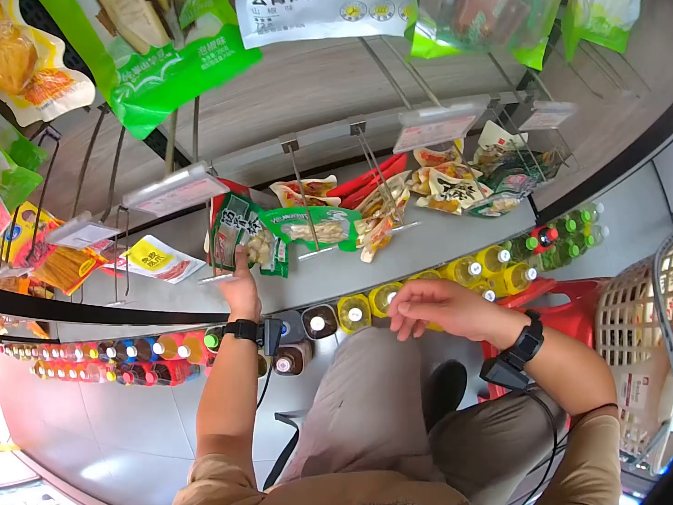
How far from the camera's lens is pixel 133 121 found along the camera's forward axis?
0.521 feet

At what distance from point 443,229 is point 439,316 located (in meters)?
0.41

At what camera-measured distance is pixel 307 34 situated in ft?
0.60

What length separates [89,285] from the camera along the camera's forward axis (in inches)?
23.19

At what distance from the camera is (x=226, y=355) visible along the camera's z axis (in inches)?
16.64

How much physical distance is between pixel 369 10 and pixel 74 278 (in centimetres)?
66.2

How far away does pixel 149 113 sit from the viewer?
0.16 m

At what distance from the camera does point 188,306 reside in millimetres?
722

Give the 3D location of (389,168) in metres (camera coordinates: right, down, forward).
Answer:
(0.097, -0.150, 0.488)

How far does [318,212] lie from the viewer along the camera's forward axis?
503 mm

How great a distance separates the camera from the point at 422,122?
149 millimetres

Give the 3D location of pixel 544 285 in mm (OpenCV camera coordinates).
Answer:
(610, 112, 660)

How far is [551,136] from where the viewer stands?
1.694 ft

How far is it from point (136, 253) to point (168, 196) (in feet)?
1.53

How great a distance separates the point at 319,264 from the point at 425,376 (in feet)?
1.49

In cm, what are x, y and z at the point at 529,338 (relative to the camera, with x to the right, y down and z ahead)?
(24.4, 11.5, 28.4)

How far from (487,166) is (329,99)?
0.40m
